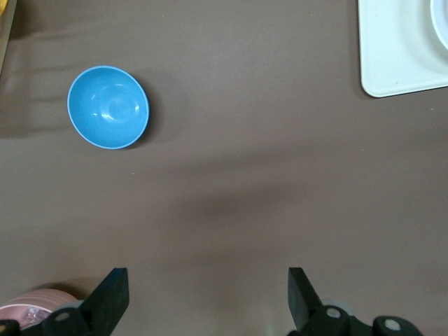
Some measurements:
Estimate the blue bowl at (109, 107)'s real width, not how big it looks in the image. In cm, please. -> ~13.6 centimetres.
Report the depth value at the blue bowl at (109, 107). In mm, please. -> ~485 millimetres.
